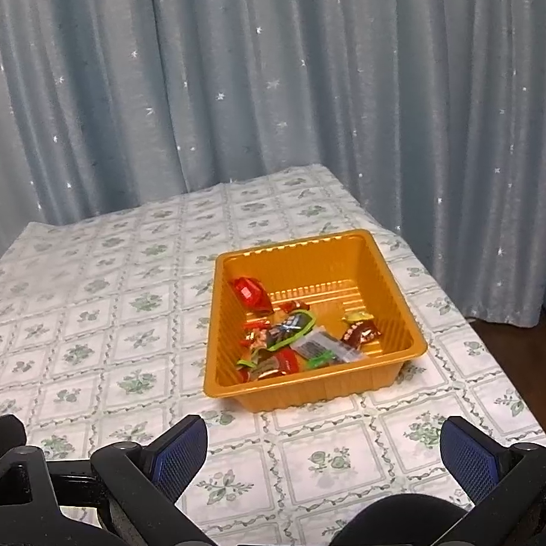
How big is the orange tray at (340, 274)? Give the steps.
Physical span ≈ 21.2 cm
Edges: (208, 338), (405, 302)
Span in pixels = √((405 - 208)² + (338 - 302)²) = 200 px
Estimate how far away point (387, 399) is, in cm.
45.4
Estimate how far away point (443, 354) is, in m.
0.496
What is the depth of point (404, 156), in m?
1.163
